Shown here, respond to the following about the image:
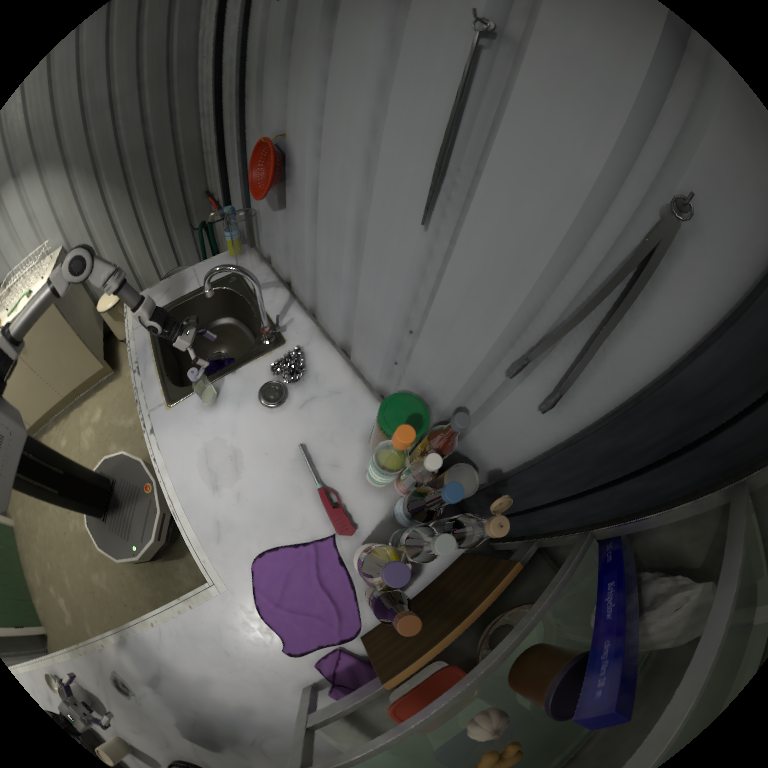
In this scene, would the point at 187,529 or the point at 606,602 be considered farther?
the point at 187,529

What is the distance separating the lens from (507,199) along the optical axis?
0.251 meters

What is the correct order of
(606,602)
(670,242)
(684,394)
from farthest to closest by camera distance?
(606,602) → (684,394) → (670,242)

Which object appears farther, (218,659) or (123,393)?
(123,393)

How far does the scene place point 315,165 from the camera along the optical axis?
0.494 metres

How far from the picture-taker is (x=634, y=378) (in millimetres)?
227

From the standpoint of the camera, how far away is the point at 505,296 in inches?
12.85

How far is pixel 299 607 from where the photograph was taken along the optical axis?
0.467 meters

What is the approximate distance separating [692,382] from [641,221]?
0.514ft

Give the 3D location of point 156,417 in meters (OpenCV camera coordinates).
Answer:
(-0.644, 0.095, 0.621)

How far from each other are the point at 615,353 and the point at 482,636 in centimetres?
47.2

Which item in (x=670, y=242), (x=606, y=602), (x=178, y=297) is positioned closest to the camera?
(x=670, y=242)

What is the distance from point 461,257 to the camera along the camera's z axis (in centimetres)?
34.9

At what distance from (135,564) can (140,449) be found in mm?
680

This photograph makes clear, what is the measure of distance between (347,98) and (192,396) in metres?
0.798

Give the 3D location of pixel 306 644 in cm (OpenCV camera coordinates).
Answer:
(-17.0, 57.0, 42.0)

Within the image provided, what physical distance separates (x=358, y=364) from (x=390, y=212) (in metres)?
0.453

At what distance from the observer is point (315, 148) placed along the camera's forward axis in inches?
18.02

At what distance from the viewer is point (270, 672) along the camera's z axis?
1.182 feet

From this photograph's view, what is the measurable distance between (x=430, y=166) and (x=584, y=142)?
205 millimetres

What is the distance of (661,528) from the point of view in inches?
8.81

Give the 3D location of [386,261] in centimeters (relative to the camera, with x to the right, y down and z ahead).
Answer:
(0.4, -21.8, 47.5)

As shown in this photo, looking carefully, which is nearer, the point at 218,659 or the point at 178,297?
the point at 218,659
